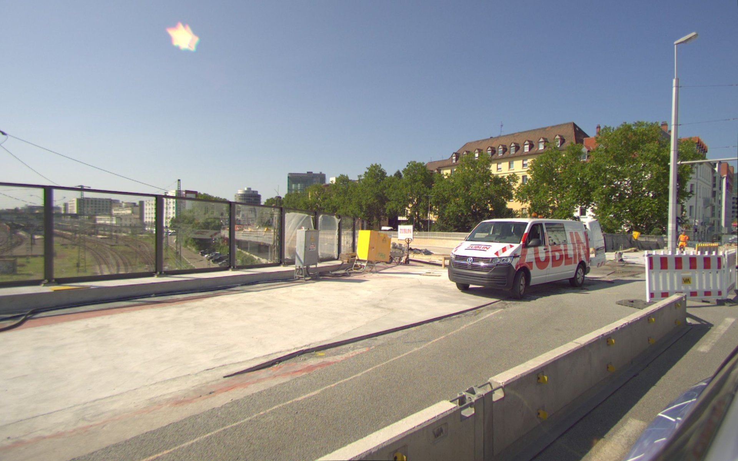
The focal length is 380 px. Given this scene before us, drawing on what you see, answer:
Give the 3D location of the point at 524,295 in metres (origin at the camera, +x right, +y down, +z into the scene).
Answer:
(3.87, 1.61, 9.19)

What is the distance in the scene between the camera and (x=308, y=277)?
37.5ft

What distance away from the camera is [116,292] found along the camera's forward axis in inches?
294

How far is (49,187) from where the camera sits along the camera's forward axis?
719cm

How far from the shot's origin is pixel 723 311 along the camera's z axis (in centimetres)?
721

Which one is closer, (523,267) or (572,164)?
(523,267)

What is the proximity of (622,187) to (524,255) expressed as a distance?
191 ft

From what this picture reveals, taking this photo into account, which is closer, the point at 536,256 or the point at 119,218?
the point at 119,218

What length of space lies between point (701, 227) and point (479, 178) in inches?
1299

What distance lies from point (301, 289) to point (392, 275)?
14.5 ft

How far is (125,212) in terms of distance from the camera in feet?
27.2

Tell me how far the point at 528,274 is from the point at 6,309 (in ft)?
34.4

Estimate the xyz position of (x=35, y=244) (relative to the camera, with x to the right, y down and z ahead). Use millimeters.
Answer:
(-6149, 327, 7138)

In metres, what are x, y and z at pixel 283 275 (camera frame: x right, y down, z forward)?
(-2.36, 1.39, 11.14)

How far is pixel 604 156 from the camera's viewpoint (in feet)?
171

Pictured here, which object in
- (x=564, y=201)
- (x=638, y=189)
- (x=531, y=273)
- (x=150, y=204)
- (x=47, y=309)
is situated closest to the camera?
(x=47, y=309)

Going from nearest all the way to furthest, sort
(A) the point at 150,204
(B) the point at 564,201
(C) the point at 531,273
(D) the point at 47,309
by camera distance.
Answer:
(D) the point at 47,309 < (A) the point at 150,204 < (C) the point at 531,273 < (B) the point at 564,201

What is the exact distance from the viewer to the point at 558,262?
33.5 feet

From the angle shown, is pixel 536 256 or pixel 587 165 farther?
pixel 587 165

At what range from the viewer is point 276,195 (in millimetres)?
23914

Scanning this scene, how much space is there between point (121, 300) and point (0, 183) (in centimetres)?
284

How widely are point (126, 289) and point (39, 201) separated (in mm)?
2190

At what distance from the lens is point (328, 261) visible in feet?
48.6
